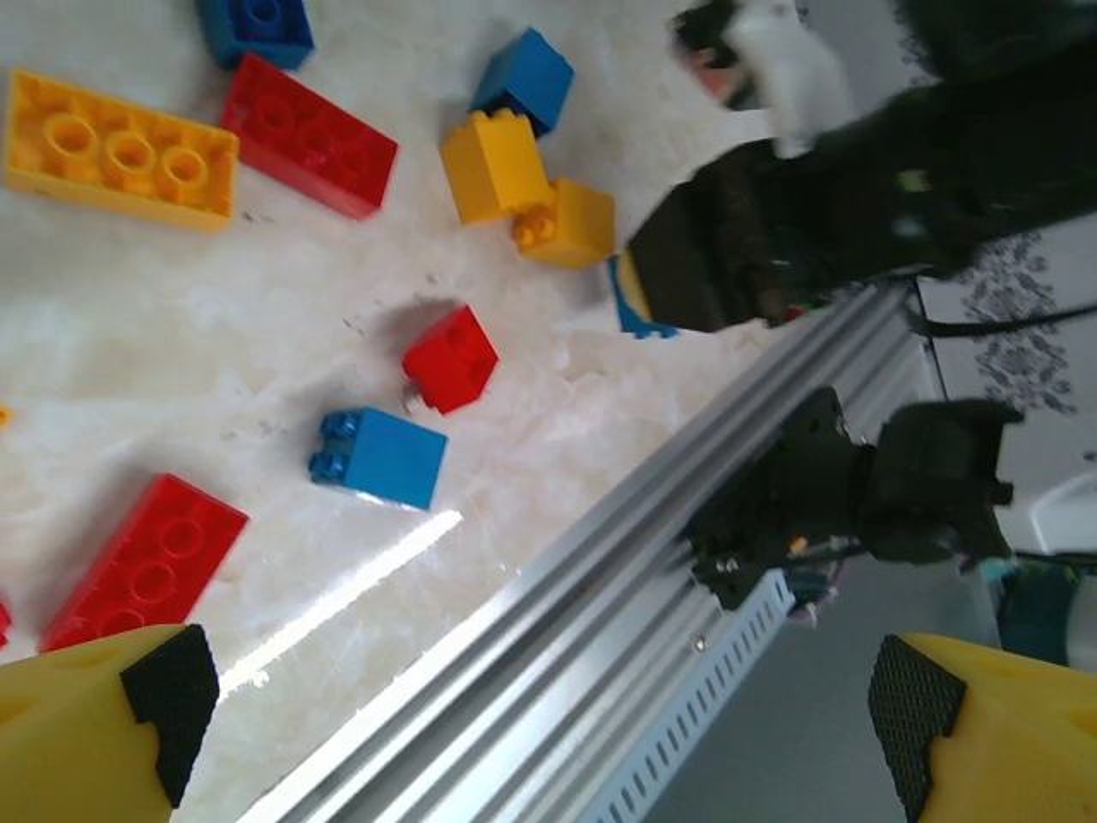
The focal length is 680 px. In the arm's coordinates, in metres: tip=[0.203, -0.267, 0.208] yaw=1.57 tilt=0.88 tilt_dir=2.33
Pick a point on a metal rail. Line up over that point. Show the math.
Metal rail: at (566, 600)
Spot straight below the gripper: (201, 558)
Offset right in the image ≈ 0.186 m
Offset up in the image ≈ -0.035 m
Image right, in the arm's axes = (cos(yaw), sin(yaw)) = (cos(1.57), sin(1.57)) = (0.001, 1.000)
Image up, in the arm's axes = (-sin(yaw), cos(yaw)) = (-1.000, 0.001)
Move = offset right × image right + offset up × image up = 0.186 × (0.001, 1.000) + (-0.035) × (-1.000, 0.001) = (0.035, 0.186) m
New position = tip + move = (0.203, -0.267) + (0.035, 0.186) = (0.238, -0.081) m
Distance to move = √(0.035² + 0.186²) = 0.189 m
Lined up already (within 0.02 m)? 0.189 ≥ 0.02, so no
